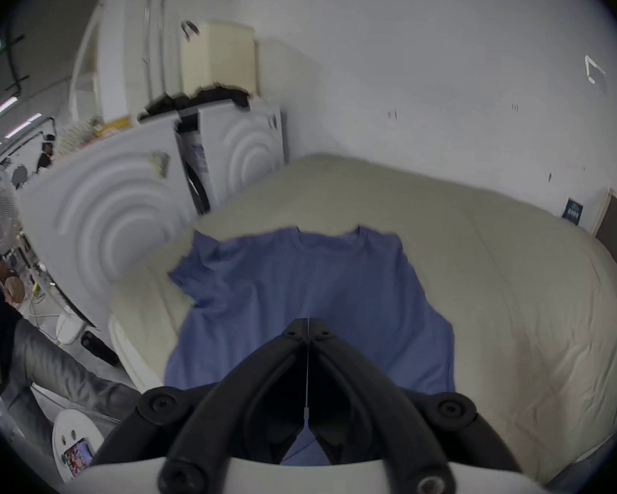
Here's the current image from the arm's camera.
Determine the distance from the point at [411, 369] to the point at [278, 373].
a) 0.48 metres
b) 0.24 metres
b
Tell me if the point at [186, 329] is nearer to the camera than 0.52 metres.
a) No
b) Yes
b
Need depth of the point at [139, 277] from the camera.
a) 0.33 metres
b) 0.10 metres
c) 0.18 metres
a
